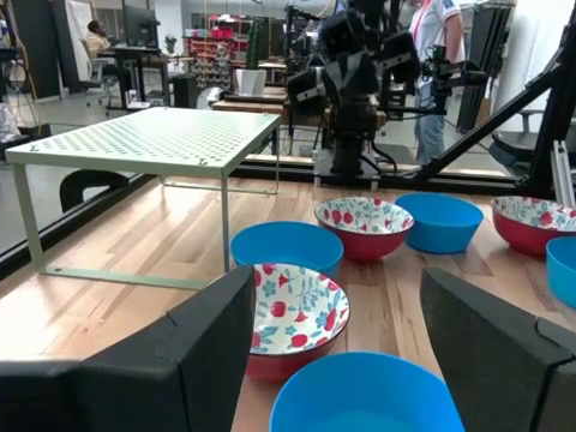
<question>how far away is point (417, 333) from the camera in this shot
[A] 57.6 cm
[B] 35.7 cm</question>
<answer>B</answer>
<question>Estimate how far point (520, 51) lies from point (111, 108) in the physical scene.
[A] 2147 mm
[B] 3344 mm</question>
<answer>B</answer>
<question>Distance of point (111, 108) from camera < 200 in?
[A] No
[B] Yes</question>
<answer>B</answer>
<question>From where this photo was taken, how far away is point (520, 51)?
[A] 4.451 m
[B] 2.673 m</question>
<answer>B</answer>
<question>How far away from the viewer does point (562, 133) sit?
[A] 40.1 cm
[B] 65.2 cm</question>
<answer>B</answer>
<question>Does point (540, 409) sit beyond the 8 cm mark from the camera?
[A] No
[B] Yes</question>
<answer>A</answer>
